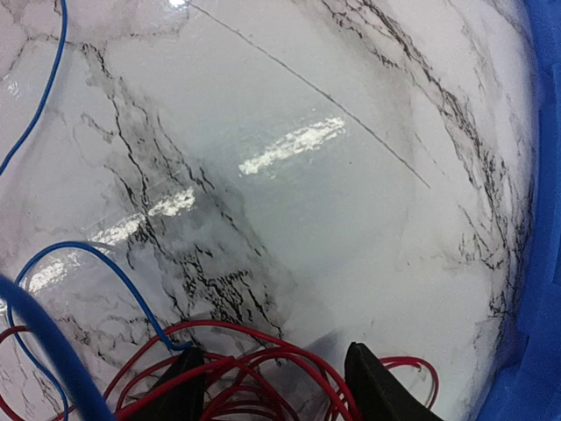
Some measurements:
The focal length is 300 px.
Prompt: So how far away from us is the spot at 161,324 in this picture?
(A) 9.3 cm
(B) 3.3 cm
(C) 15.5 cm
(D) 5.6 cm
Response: A

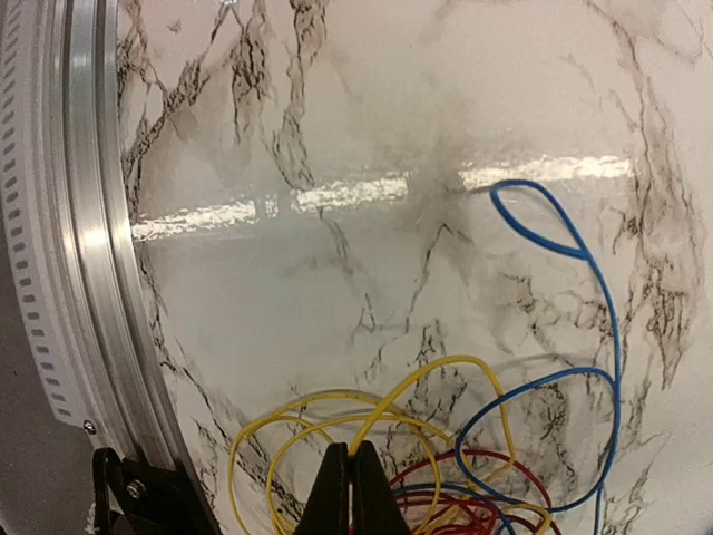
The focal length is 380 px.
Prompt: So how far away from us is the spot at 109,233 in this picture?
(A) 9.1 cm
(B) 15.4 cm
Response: B

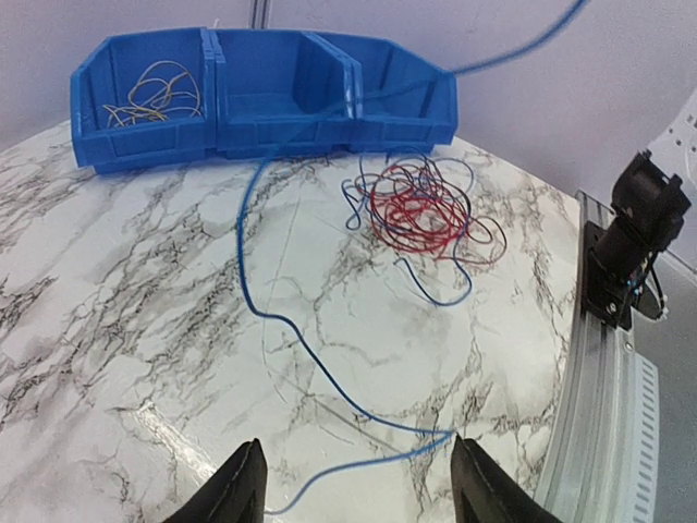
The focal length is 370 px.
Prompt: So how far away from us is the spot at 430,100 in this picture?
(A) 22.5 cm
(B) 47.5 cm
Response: B

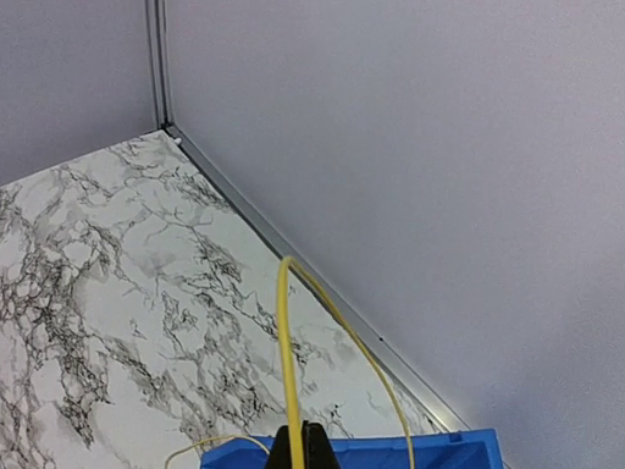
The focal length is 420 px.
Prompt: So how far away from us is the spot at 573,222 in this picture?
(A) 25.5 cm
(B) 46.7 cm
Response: A

